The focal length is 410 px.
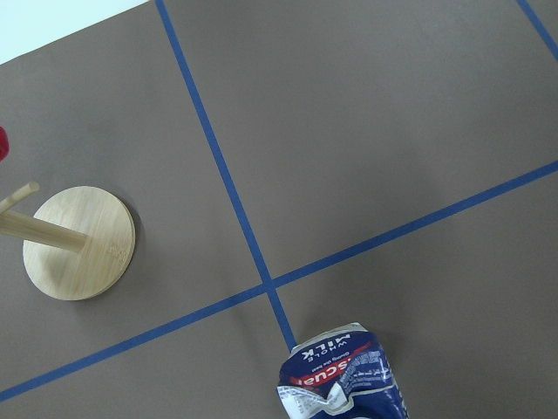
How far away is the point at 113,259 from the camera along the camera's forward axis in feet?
1.442

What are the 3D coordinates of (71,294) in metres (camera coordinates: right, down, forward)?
(-0.224, 0.089, 0.436)

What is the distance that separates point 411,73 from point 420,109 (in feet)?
0.150

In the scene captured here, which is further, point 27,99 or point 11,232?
point 27,99

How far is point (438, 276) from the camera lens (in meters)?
0.413

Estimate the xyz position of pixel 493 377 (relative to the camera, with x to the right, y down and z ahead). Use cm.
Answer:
(20.5, 15.9, 38.7)

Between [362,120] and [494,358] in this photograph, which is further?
[362,120]

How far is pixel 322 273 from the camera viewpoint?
426mm

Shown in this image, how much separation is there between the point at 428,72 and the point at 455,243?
19.9 cm

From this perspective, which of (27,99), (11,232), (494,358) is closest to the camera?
(11,232)

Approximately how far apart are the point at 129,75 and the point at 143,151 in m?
0.105

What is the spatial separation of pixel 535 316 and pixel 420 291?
11.1cm

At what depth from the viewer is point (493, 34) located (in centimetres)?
46.7

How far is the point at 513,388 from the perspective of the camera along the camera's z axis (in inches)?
15.11

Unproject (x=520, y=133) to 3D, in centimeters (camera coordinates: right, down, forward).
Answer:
(26.1, -8.4, 43.8)

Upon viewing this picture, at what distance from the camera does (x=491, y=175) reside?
0.431 metres

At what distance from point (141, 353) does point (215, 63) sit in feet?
1.129

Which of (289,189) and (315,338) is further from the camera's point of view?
(289,189)

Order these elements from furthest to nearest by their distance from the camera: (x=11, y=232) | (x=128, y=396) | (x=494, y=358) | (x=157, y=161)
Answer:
(x=157, y=161), (x=128, y=396), (x=494, y=358), (x=11, y=232)

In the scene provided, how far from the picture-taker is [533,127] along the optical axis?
1.436 ft

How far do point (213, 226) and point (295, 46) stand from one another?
0.780 ft

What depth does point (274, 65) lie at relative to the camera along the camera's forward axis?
1.596 ft

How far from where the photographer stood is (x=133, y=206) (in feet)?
1.522
